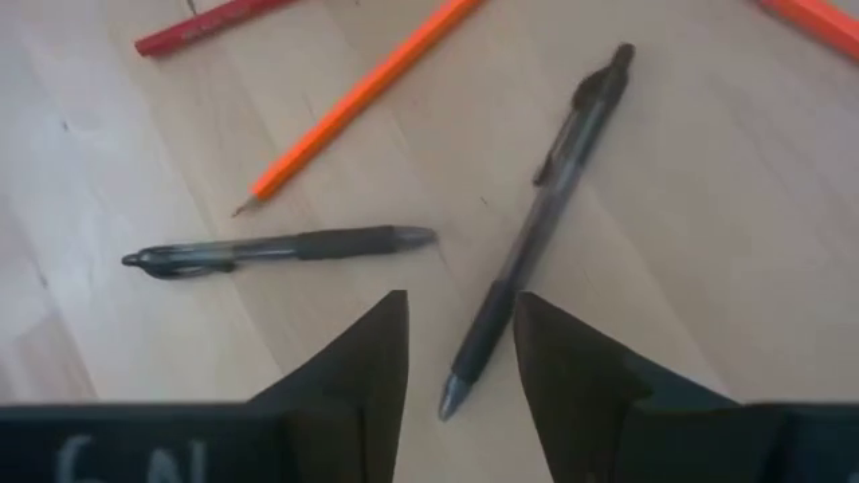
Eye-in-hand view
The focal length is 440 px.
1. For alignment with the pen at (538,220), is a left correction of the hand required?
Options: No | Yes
No
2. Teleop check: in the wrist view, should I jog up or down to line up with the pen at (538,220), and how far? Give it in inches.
0.4 inches up
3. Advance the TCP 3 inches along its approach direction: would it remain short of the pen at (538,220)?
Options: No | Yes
No
